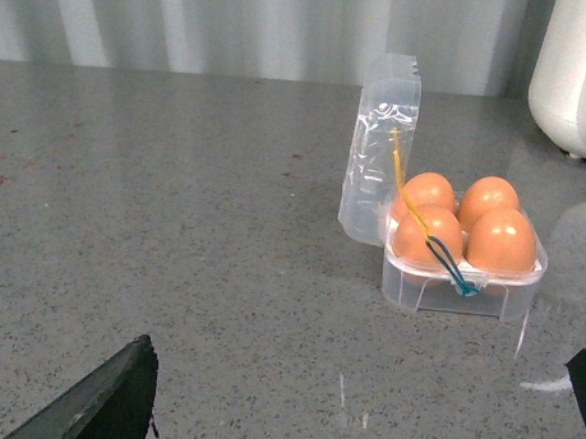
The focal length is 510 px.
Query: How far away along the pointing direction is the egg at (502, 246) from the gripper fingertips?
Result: ~18.1 cm
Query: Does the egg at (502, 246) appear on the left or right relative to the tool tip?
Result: Right
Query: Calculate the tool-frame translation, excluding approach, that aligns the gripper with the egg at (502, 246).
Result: Right by 9.9 cm, down by 7.9 cm
